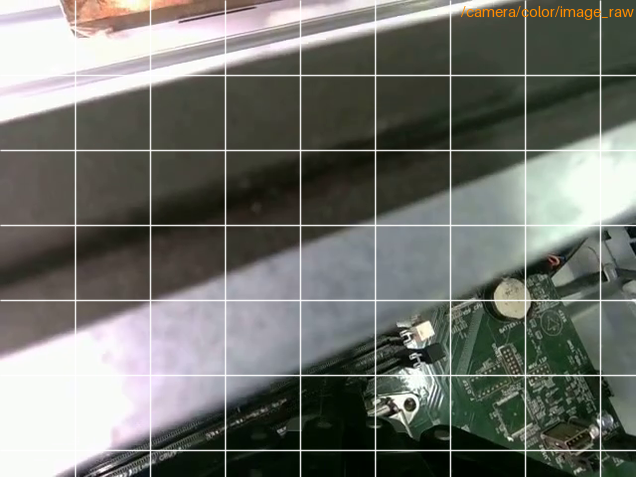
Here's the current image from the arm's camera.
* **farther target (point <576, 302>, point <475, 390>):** point <576, 302>
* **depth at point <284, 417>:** 16.0 centimetres
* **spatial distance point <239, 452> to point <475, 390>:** 12.7 centimetres
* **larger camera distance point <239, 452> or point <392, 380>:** point <392, 380>
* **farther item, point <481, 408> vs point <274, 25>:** point <274, 25>
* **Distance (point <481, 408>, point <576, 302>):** 9.2 centimetres
